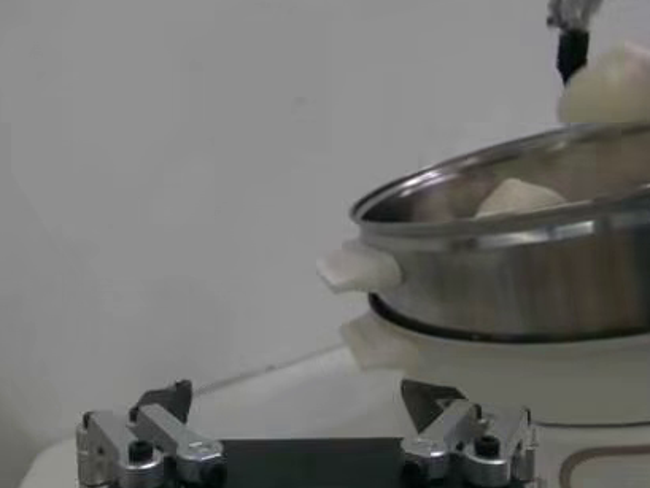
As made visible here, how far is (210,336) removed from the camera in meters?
0.664

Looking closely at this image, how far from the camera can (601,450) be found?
0.930ft

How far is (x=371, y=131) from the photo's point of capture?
2.194 ft

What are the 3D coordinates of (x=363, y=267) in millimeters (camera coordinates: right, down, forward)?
(23, 16, 337)

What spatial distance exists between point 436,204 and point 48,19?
1.524 ft

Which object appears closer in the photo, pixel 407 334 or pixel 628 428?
pixel 628 428

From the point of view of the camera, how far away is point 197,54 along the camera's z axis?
60.4 cm

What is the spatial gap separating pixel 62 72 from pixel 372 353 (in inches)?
18.75

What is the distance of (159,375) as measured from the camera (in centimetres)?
65.7

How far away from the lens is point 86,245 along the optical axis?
23.88 inches

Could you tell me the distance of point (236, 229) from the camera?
25.54 inches

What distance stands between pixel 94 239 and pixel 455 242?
47.2 cm

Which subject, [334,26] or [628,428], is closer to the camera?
[628,428]

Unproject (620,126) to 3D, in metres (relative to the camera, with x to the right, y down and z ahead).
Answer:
(0.242, -0.096, 0.460)

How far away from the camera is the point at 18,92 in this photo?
0.561 m

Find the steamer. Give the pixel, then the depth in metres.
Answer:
[647,383], 0.271 metres

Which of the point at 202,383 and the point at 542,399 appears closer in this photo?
the point at 542,399

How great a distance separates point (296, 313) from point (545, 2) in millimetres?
501
